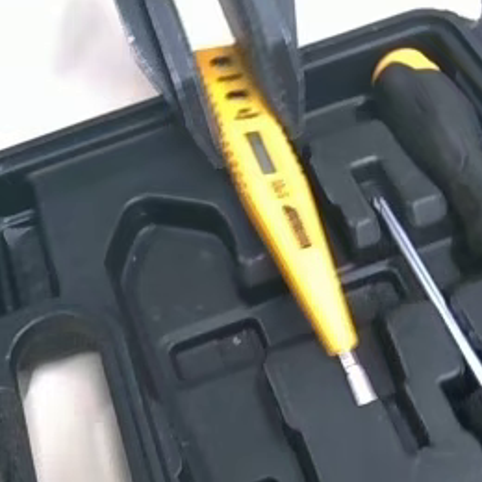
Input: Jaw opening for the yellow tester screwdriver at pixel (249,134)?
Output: 1.8 cm
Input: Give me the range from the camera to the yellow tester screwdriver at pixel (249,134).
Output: 22.6 cm
